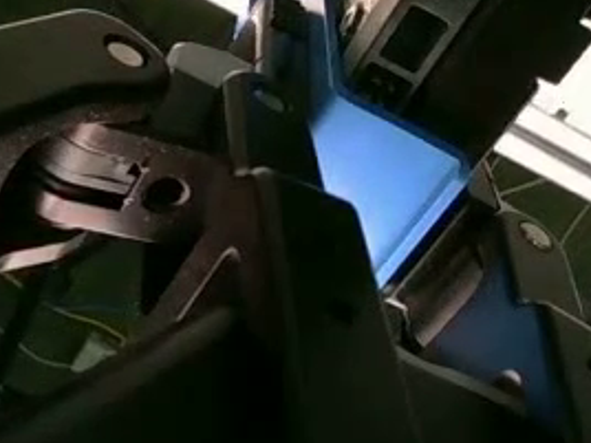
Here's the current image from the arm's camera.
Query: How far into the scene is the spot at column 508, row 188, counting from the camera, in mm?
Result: I'd estimate 1535 mm.
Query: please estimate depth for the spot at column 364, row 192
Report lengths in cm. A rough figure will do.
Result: 13 cm, roughly.
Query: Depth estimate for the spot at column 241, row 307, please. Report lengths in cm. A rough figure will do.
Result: Roughly 9 cm from the viewpoint.
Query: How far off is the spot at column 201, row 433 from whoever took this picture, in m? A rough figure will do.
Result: Close to 0.07 m.
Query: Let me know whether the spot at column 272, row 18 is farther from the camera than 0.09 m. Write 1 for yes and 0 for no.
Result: 1
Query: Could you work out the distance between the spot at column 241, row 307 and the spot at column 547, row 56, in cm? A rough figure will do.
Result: Best guess: 6 cm.
